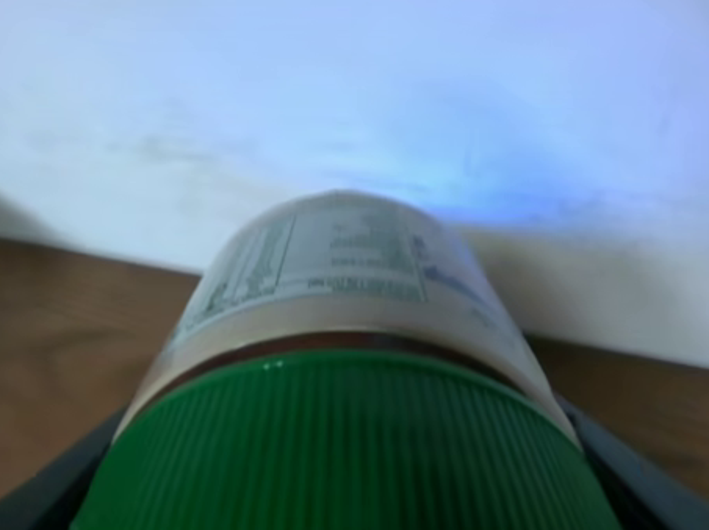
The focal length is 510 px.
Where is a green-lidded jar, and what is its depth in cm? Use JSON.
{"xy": [356, 443], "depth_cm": 5.0}
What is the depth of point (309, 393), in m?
0.055
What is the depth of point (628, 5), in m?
0.192
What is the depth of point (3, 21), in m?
0.291
